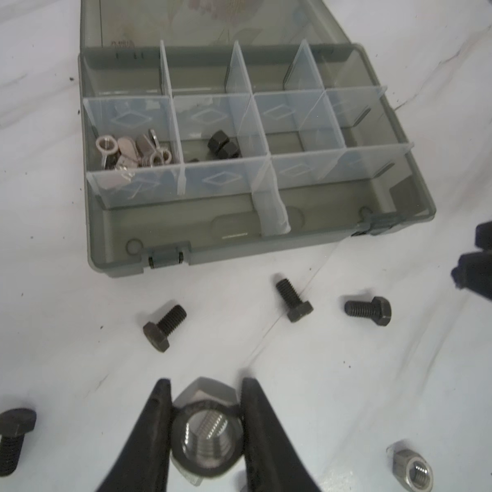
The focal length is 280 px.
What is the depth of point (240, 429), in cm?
7.0
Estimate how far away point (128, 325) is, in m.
0.230
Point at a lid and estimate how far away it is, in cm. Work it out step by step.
Position in the image: (118, 23)
Edge pixels: (81, 25), (333, 18)
Span in pixels = sqrt((333 - 81)**2 + (25 - 18)**2) = 252 px
True span ~ 30.2 cm
Distance from the camera = focal length * true span / span in pixels = 280 * 30.2 / 252 = 33.6 cm
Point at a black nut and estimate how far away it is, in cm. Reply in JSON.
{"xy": [230, 151], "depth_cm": 27.0}
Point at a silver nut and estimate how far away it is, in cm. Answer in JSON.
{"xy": [413, 475], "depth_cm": 21.4}
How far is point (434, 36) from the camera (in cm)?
40.8
